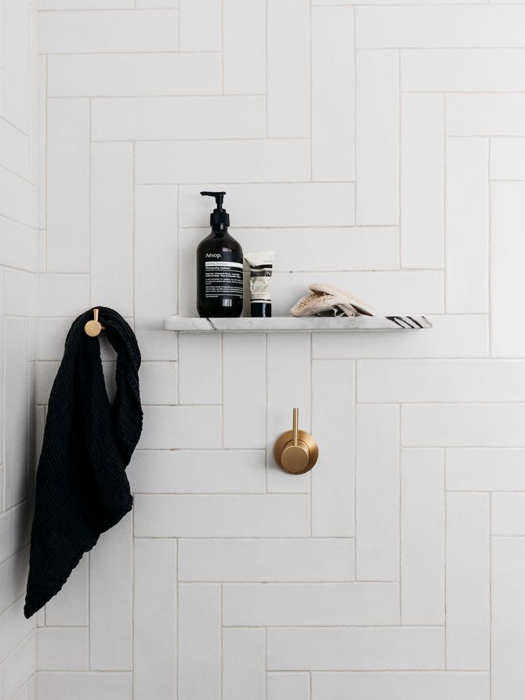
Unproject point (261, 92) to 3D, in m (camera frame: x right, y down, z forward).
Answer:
(0.00, -0.48, 1.17)

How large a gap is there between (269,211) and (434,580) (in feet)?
2.49

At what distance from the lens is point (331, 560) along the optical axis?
1.18 metres

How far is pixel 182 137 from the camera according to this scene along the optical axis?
1169mm

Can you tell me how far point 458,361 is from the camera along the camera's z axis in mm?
1171

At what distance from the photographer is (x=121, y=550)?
118cm

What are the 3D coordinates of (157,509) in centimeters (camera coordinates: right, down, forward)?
(-20, 30, 118)

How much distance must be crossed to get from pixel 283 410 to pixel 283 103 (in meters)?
0.57

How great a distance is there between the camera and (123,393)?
3.64 feet

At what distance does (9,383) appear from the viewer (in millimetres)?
1064

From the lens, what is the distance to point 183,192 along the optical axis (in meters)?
1.17

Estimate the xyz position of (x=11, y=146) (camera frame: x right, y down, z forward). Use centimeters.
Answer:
(-43, -35, 107)

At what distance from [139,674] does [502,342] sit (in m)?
0.92

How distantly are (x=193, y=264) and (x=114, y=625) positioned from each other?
70 centimetres

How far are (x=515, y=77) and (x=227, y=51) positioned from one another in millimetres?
537

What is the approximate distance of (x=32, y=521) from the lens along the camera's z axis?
115cm

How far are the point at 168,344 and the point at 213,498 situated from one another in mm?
301

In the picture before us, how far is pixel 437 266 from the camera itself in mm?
1173
